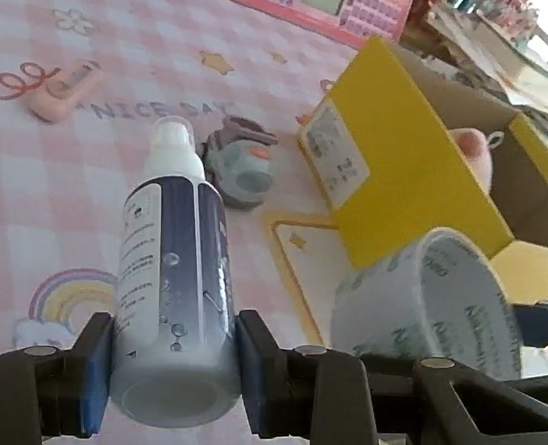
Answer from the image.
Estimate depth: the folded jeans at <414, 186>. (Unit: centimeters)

This photo doesn't show any folded jeans.

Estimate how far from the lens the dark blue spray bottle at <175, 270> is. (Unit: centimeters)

Approx. 14.0 cm.

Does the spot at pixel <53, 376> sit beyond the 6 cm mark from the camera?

Yes.

